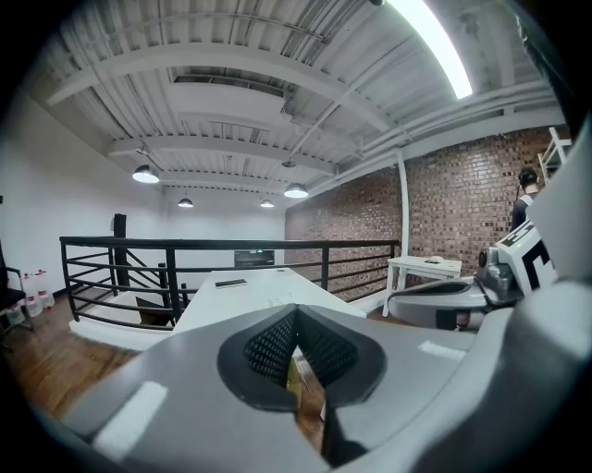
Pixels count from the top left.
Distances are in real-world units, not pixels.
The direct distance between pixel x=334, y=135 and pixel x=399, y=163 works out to 4.0 feet.
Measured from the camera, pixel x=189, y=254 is 15.3 feet away.
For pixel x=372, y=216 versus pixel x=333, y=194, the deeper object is pixel x=333, y=194.
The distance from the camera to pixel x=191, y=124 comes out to 5.9 feet.
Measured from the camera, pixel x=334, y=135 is 6.7 feet away.
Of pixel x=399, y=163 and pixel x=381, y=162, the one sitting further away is pixel x=381, y=162.
